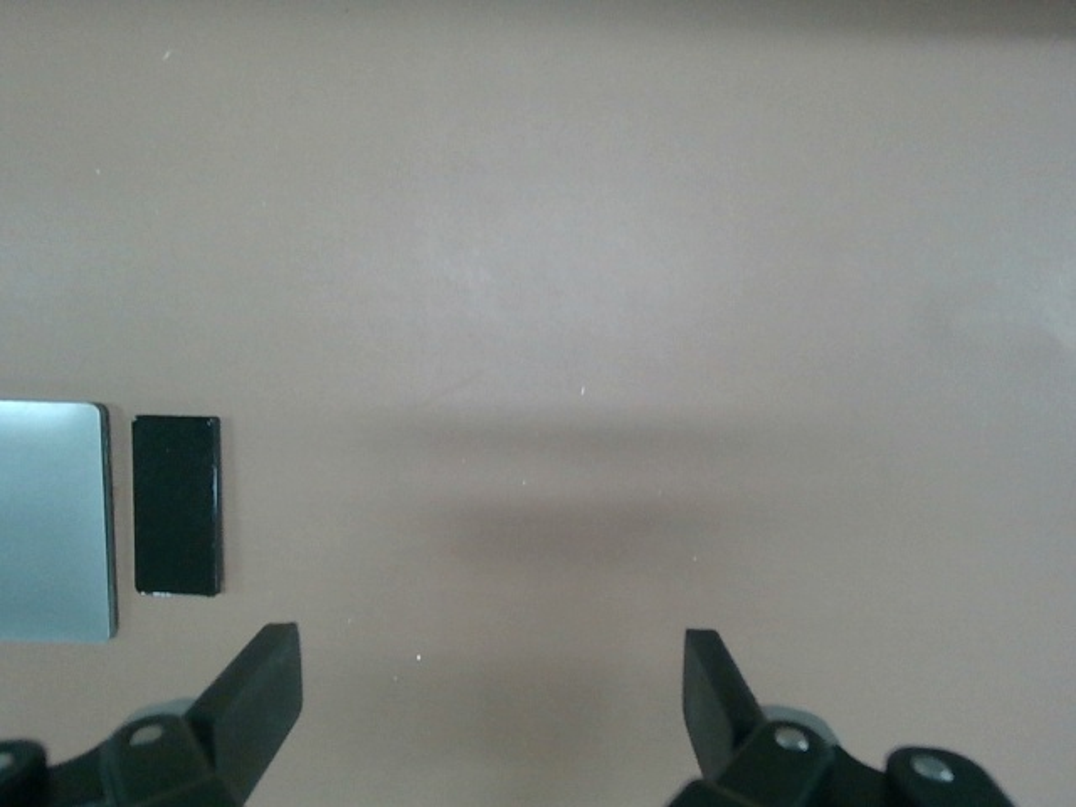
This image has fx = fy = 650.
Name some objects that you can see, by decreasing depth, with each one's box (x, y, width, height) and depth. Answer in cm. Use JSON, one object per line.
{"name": "silver laptop", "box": [0, 400, 116, 242], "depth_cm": 55.5}
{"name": "black rectangular box", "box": [133, 415, 89, 180], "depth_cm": 55.1}

